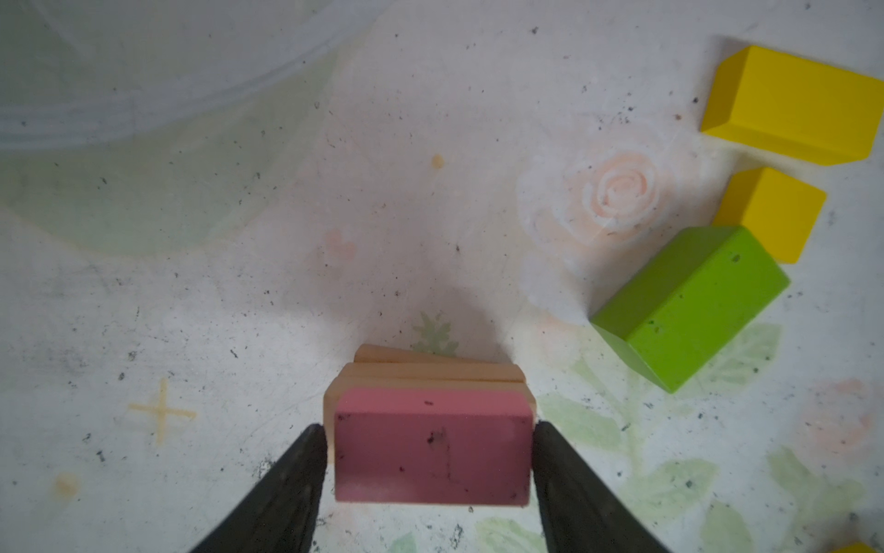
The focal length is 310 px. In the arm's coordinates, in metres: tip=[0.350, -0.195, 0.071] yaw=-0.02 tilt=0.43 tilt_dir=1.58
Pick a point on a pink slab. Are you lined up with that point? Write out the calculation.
Pink slab: at (425, 446)
Where the gripper would land: (428, 446)
Offset right in the image ≈ -0.001 m
Offset up in the image ≈ 0.000 m
Image right, in the arm's axes = (cos(yaw), sin(yaw)) = (cos(-0.02), sin(-0.02)) = (1.000, -0.020)
Image up, in the arm's axes = (-sin(yaw), cos(yaw)) = (0.020, 1.000)
Move = offset right · image right + offset up · image up = -0.001 · (1.000, -0.020) + 0.000 · (0.020, 1.000) = (-0.001, 0.000) m
Goal = tip + move = (0.350, -0.195) + (-0.001, 0.000) = (0.349, -0.195) m
Length of the move = √((-0.001)² + 0.000²) = 0.001 m
Lined up (within 0.02 m)? 0.001 < 0.02, so yes
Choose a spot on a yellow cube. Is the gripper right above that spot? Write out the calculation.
Yellow cube: at (793, 106)
Where the gripper would land: (428, 446)
Offset right in the image ≈ 0.149 m
Offset up in the image ≈ 0.109 m
Image right, in the arm's axes = (cos(yaw), sin(yaw)) = (cos(-0.02), sin(-0.02)) = (1.000, -0.020)
Image up, in the arm's axes = (-sin(yaw), cos(yaw)) = (0.020, 1.000)
Move = offset right · image right + offset up · image up = 0.149 · (1.000, -0.020) + 0.109 · (0.020, 1.000) = (0.151, 0.106) m
Goal = tip + move = (0.350, -0.195) + (0.151, 0.106) = (0.501, -0.089) m
Length of the move = √(0.151² + 0.106²) = 0.184 m
Lined up (within 0.02 m)? 0.184 ≥ 0.02, so no
